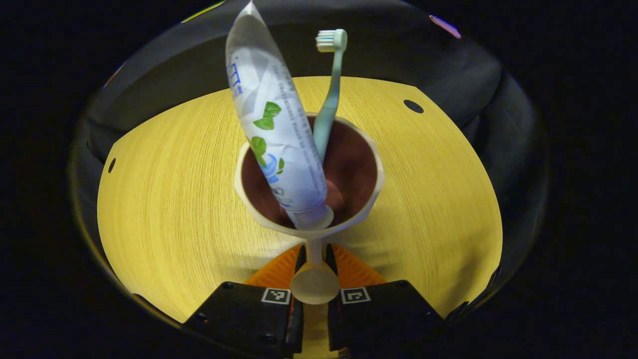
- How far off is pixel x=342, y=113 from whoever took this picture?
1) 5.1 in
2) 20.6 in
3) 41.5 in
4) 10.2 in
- 4)
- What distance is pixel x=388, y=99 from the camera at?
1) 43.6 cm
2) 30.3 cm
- 2)
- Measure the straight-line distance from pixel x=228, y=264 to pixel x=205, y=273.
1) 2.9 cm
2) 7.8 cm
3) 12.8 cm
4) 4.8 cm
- 4)
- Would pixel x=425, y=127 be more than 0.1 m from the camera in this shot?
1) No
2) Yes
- 2)
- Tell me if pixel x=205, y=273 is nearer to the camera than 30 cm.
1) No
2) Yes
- 2)
